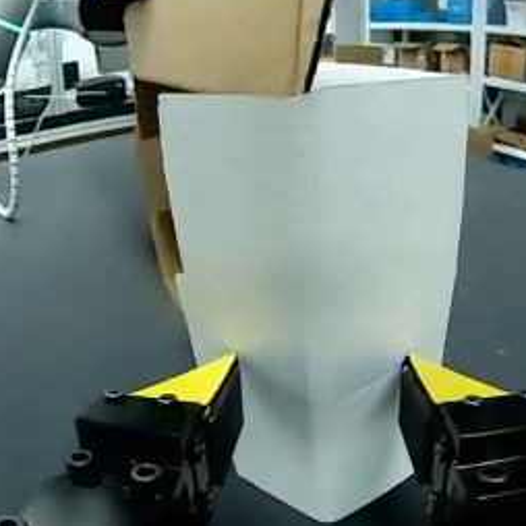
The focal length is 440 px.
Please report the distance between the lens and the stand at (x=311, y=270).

8.5 cm

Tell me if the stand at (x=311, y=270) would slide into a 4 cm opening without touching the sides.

no

